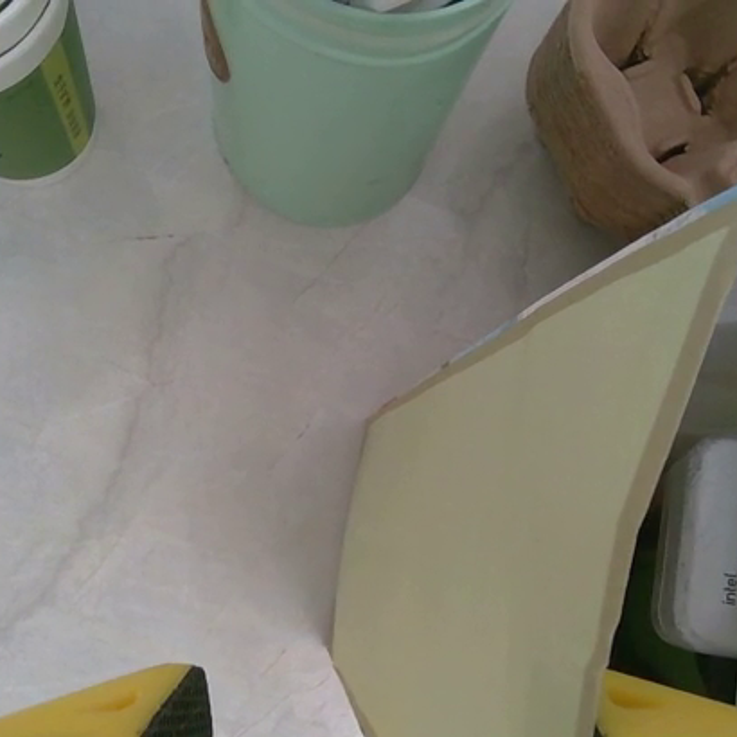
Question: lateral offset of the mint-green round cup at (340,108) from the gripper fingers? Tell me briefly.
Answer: Estimate: 0.9 centimeters left.

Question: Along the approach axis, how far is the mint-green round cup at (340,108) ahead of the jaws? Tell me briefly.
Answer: Close to 19.0 centimeters.

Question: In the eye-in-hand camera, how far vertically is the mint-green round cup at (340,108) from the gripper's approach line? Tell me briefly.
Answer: About 6.7 centimeters up.

